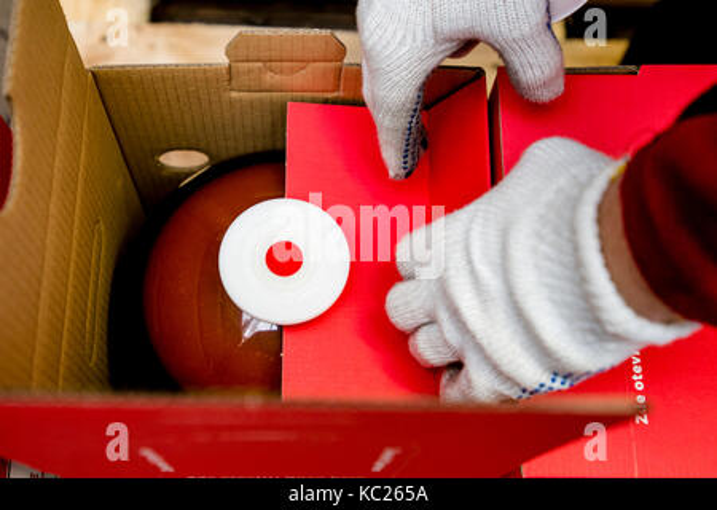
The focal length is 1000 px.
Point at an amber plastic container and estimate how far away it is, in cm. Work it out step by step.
Location: (191, 292)
Opposite edges: (172, 388), (220, 164)
Apparent size = √((220 − 172)² + (388 − 164)²) = 229 px
True size ≈ 16.5 cm
Distance = focal length × true size ÷ apparent size = 1000 × 16.5 ÷ 229 = 72.1 cm
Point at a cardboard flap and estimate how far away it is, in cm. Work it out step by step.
Location: (286, 61)
Opposite edges: (230, 61), (343, 61)
Apparent size = 343 − 230 = 113 px
True size ≈ 8.4 cm
Distance = focal length × true size ÷ apparent size = 1000 × 8.4 ÷ 113 = 74.3 cm
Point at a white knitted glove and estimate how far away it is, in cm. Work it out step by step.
Location: (520, 286)
Opposite edges: (443, 397), (619, 161)
Apparent size = √((619 − 443)² + (397 − 161)²) = 294 px
True size ≈ 17.3 cm
Distance = focal length × true size ÷ apparent size = 1000 × 17.3 ÷ 294 = 58.8 cm
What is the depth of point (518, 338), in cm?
58.4
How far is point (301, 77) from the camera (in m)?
0.759
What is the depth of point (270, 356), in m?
0.713
